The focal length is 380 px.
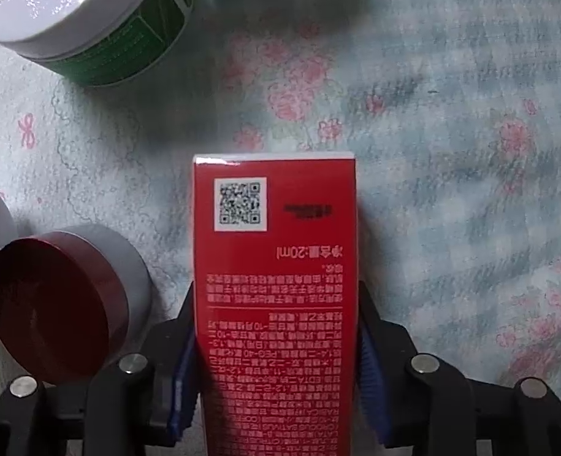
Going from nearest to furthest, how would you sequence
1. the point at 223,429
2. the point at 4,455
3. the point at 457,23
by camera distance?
the point at 4,455
the point at 223,429
the point at 457,23

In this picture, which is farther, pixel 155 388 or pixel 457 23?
pixel 457 23

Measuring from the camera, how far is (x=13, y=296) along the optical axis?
0.096 meters

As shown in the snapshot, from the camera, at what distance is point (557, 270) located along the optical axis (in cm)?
11.8

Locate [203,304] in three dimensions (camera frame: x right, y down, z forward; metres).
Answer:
(-0.019, 0.019, 0.089)

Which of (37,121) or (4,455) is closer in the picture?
(4,455)

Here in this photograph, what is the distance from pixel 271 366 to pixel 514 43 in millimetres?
143

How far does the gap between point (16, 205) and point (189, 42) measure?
0.102 meters

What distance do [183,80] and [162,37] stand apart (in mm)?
18

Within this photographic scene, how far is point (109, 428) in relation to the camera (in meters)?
0.059

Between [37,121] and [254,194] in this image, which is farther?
[37,121]

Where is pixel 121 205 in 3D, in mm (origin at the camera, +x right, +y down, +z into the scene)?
(-59, -7, 131)

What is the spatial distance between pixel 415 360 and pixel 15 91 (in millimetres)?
182

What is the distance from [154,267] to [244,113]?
0.211 ft

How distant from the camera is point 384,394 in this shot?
73mm

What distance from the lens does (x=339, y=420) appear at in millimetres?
87

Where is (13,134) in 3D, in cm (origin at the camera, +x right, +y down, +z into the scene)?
(-11.8, -3.8, 13.1)

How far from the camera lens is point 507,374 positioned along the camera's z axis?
0.396 ft

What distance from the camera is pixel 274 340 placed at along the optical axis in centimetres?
8.8

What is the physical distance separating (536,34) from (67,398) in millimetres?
199

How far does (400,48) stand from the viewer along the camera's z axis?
0.118m

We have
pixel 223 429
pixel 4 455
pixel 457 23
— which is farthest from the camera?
pixel 457 23

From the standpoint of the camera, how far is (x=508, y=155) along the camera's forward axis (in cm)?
11.8
